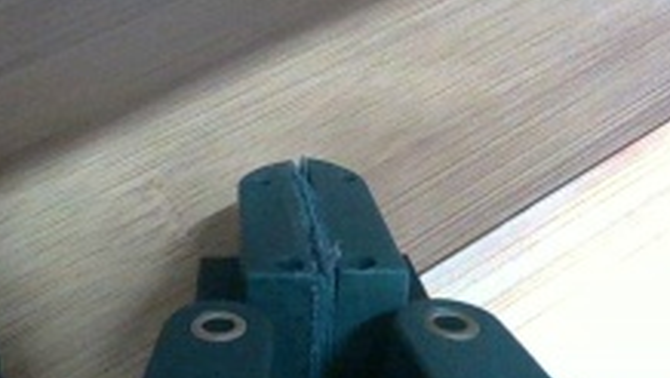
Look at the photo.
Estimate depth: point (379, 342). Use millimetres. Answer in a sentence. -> The estimated depth of point (379, 342) from the camera is 78 millimetres.
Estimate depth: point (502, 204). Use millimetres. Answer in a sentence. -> The estimated depth of point (502, 204) from the camera is 128 millimetres.
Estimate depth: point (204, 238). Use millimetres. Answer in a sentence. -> The estimated depth of point (204, 238) from the camera is 119 millimetres.
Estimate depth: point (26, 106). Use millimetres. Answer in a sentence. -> The estimated depth of point (26, 106) from the camera is 132 millimetres.
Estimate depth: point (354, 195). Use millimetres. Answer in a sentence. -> The estimated depth of point (354, 195) from the camera is 93 millimetres.
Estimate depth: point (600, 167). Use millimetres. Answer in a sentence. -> The estimated depth of point (600, 167) from the camera is 135 millimetres.
